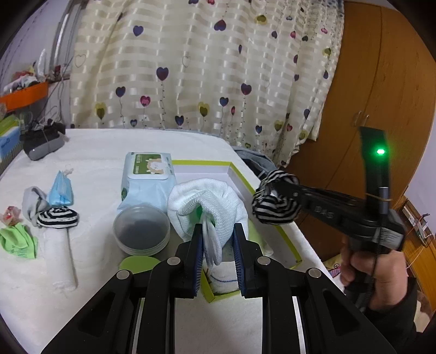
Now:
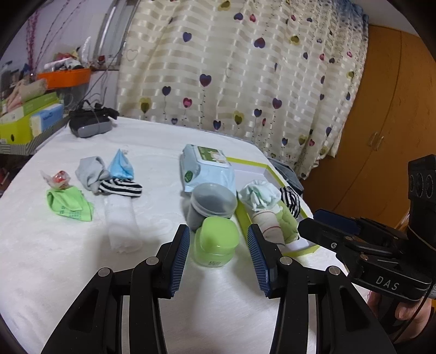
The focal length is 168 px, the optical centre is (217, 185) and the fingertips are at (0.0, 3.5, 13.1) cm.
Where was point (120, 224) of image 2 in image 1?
[54, 262]
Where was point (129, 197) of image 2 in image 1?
[63, 229]
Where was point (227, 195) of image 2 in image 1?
[155, 220]
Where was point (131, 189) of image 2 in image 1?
[64, 220]
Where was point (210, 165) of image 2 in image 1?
[143, 180]
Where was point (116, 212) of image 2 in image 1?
[51, 249]
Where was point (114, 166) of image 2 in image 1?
[52, 193]
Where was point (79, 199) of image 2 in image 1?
[24, 235]
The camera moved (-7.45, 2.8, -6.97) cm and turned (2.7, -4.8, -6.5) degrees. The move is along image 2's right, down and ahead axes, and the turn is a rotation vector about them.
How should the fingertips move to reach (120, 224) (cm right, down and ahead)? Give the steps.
In image 1: (54, 262)
Lens distortion: too large to triangulate
Depth by eye ~ 20.5 cm
Right of the camera ~ -13.8 cm
Down from the camera ~ 5.5 cm
From the fingertips = (right, down, depth) - fingertips = (-13.8, 5.5, 20.5) - (0.0, 3.5, 13.1) = (-13.8, 2.0, 7.4) cm
If I closed now, would that point be between the fingertips? no
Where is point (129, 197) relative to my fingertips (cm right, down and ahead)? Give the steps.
In image 1: (63, 229)
Lens distortion: too large to triangulate
Depth by eye ~ 24.7 cm
Right of the camera ~ -14.5 cm
Down from the camera ~ 2.0 cm
From the fingertips = (right, down, depth) - fingertips = (-14.5, 2.0, 24.7) - (0.0, 3.5, 13.1) = (-14.5, -1.5, 11.6) cm
If I closed now, would that point be between the fingertips? no
